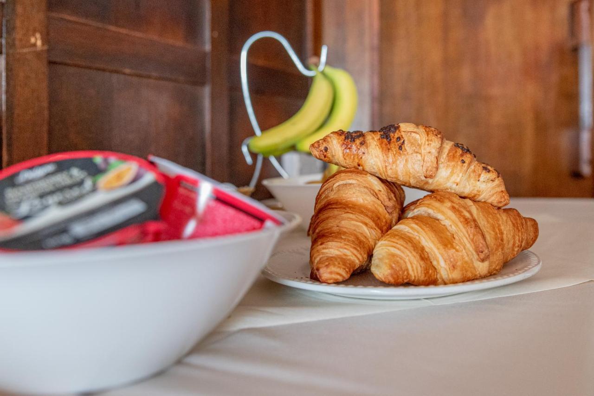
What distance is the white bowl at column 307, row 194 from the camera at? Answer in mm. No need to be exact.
741
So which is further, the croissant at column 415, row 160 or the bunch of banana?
bunch of banana
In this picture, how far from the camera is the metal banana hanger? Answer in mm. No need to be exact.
1110
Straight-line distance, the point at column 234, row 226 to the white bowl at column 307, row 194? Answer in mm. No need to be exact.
323
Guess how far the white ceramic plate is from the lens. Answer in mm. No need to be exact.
508
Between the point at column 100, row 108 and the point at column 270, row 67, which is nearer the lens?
point at column 100, row 108
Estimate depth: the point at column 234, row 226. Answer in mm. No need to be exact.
421
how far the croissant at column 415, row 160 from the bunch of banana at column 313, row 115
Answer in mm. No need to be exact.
503
